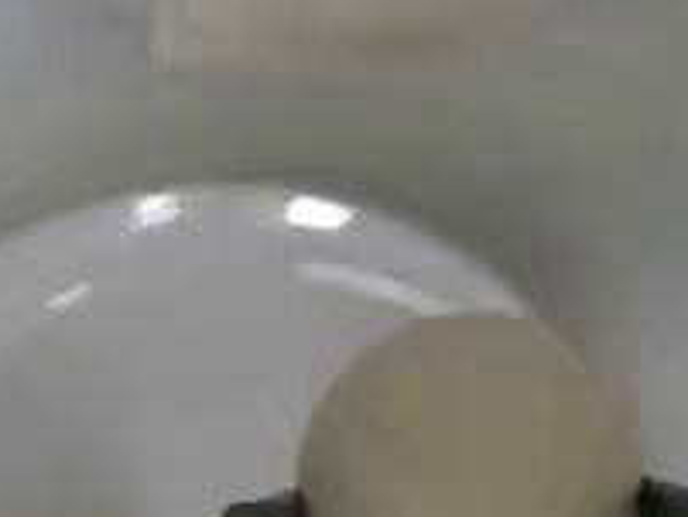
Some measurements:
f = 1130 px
Operator: Estimate the camera's range to the surface at column 446, row 15. In cm, please. Number only.
Robot: 24.1
Operator: Depth estimate for the surface at column 100, row 162, please. In cm, please. Number only.
Robot: 41.6
Operator: Compute the depth of the surface at column 532, row 457 in camera coordinates. In cm, please. Number only.
Robot: 21.3
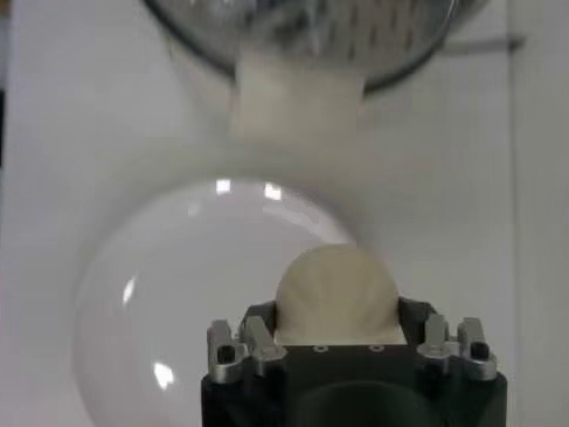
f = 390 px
Operator: Estimate the camera's range to the surface at column 125, row 29. In cm, please. Number only.
Robot: 44.2
Operator: Depth estimate for the surface at column 125, row 68, please. In cm, please. Number only.
Robot: 43.8
Operator: Compute the depth of the surface at column 504, row 290 in camera coordinates. In cm, please. Number only.
Robot: 46.2
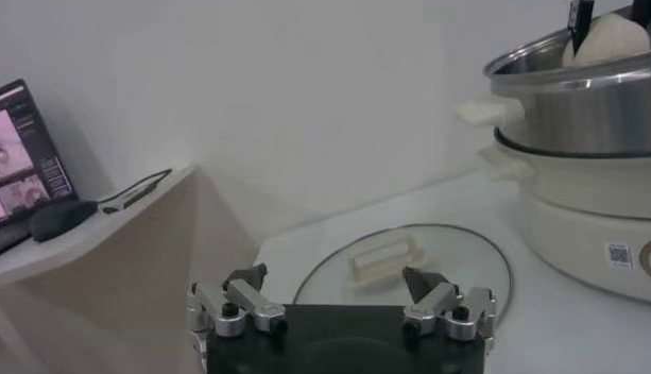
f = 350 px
Operator: Estimate the camera's range to the surface at column 90, row 138. In cm, please. Number only.
Robot: 71.3
Operator: Depth estimate for the surface at column 513, row 119, please. In cm, please. Number only.
Robot: 32.7
Operator: Compute the depth of the surface at column 147, row 129 in camera coordinates. In cm, please. Number only.
Robot: 69.8
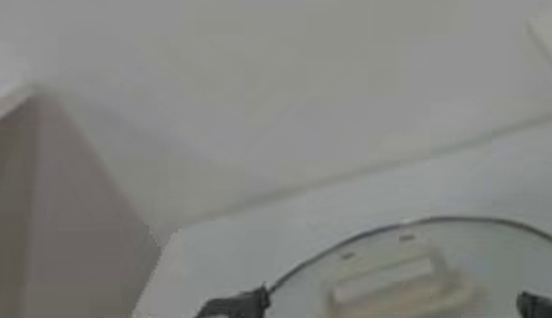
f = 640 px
Operator: Estimate the camera's range to the surface at column 463, row 239. In cm, please. Number only.
Robot: 51.9
Operator: Depth estimate for the surface at column 186, row 43, please. In cm, please. Number only.
Robot: 66.6
Operator: Compute the depth of the surface at column 301, row 35 in camera coordinates. In cm, please. Number only.
Robot: 64.5
